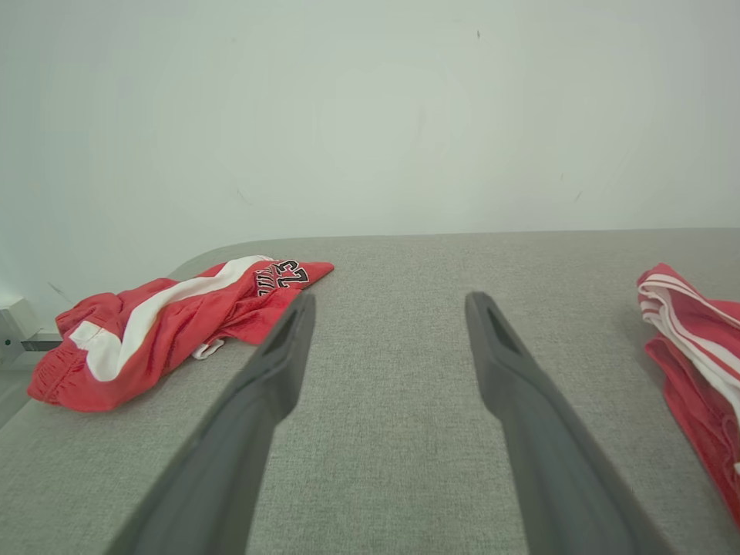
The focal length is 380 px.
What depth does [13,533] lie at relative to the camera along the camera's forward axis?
20.0 centimetres

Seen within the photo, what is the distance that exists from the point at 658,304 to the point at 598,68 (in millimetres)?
456

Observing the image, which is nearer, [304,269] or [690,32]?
[304,269]

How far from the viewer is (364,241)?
19.63 inches

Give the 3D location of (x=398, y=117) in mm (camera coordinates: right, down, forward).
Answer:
(45, -250, 591)

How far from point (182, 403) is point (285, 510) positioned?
11.7 cm

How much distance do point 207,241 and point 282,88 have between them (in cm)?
30.6

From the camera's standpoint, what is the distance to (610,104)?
1.819 feet

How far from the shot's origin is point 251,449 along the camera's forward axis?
2.68 inches

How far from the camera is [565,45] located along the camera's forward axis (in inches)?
20.77

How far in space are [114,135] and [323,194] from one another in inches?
14.28

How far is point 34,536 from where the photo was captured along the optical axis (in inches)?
7.77

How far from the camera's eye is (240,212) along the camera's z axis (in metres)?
0.68

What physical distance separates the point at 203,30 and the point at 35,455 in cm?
58.1

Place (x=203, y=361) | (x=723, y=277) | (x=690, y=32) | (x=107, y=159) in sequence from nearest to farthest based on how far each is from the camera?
(x=203, y=361), (x=723, y=277), (x=690, y=32), (x=107, y=159)

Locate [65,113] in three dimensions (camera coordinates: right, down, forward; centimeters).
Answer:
(-50.9, -27.4, 63.1)

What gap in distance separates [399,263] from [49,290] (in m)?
0.81

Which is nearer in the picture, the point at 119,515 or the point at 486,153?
the point at 119,515

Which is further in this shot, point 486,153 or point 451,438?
point 486,153

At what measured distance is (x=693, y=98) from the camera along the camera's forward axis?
0.54 m

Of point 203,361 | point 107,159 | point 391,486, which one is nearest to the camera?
point 391,486

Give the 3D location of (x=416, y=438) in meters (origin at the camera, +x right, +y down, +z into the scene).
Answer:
(0.028, 0.098, 0.220)

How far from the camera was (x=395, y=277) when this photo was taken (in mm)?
381
